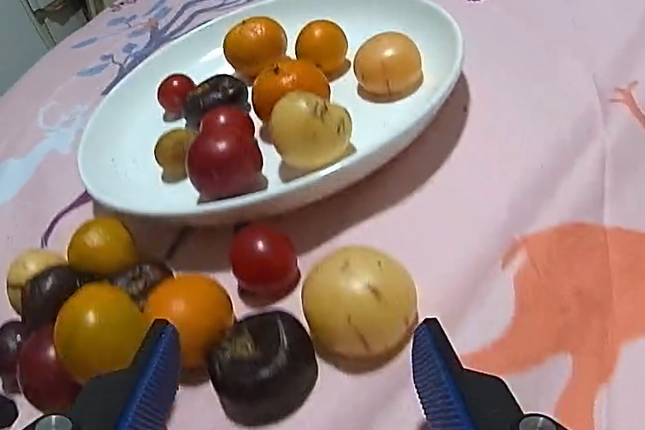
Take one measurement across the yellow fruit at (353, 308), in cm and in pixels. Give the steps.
True size ≈ 4.1 cm
Edges: (308, 325), (415, 286)
Apparent size = √((415 − 308)² + (325 − 286)²) = 114 px
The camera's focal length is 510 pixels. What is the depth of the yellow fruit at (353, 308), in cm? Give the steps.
Depth = focal length × true size / apparent size = 510 × 4.1 / 114 = 18.3 cm
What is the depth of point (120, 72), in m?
0.503
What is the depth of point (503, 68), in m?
0.302
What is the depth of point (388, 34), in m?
0.295
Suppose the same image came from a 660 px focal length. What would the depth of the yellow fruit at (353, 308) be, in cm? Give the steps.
Depth = focal length × true size / apparent size = 660 × 4.1 / 114 = 23.7 cm
